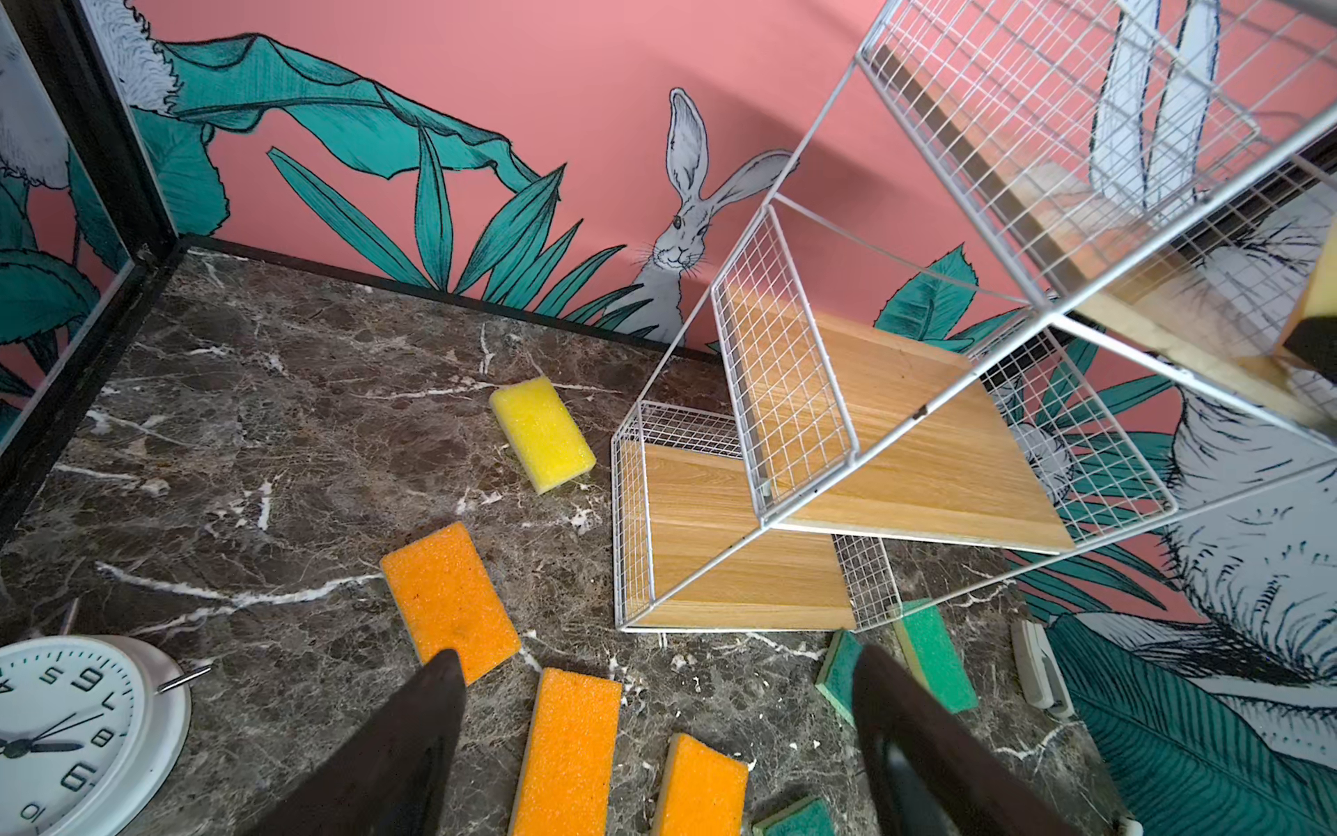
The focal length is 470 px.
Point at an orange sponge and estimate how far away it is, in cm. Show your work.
Pixel: (452, 611)
Edge pixels: (417, 541), (482, 674)
Size in pixels = sqrt((482 - 417)**2 + (674 - 541)**2) = 148 px
True size ~ 11.5 cm
Depth = focal length * true size / size in pixels = 470 * 11.5 / 148 = 36.5 cm
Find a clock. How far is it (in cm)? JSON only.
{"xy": [99, 694], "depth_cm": 26.4}
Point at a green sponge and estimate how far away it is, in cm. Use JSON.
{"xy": [829, 680], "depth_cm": 49.2}
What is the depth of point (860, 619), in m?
0.568
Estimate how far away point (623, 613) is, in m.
0.450
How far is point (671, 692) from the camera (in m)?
0.439
